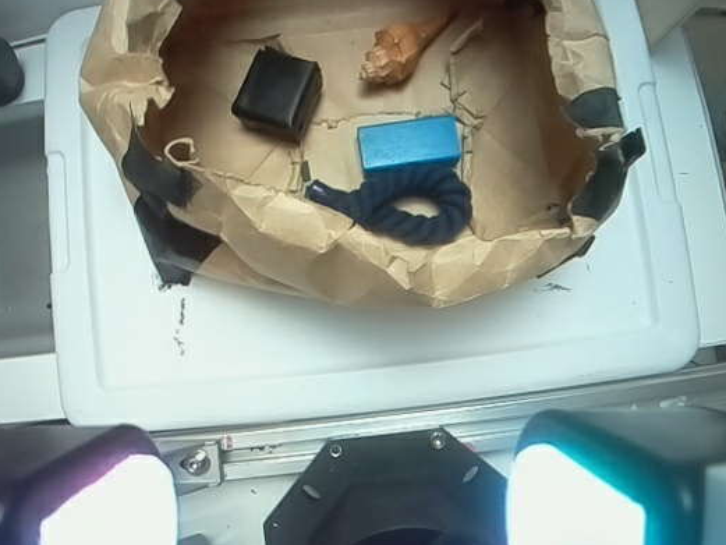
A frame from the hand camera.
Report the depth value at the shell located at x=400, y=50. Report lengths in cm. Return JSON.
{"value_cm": 29}

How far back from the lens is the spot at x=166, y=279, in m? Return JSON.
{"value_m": 0.29}

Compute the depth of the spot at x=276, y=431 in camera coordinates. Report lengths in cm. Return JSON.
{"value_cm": 28}

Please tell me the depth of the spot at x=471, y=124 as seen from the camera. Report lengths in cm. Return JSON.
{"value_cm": 30}

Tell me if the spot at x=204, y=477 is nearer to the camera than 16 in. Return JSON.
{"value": true}

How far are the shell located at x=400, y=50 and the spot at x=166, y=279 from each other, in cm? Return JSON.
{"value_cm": 21}

